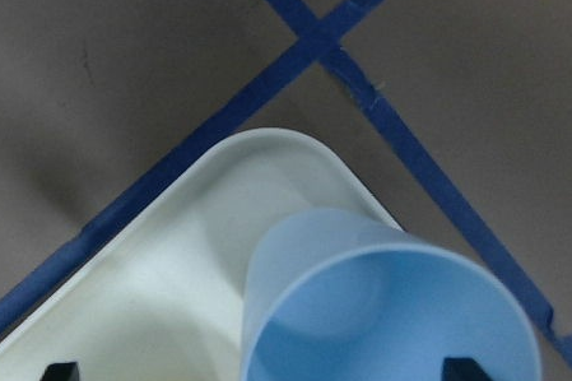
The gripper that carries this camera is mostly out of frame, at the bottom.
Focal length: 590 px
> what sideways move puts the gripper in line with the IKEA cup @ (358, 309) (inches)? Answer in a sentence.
With respect to the gripper tips, the lateral displacement of the IKEA cup @ (358, 309) is 1.7 inches to the right.
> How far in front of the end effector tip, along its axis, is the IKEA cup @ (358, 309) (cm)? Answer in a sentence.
The gripper's remaining advance to be level with the IKEA cup @ (358, 309) is 6.6 centimeters.
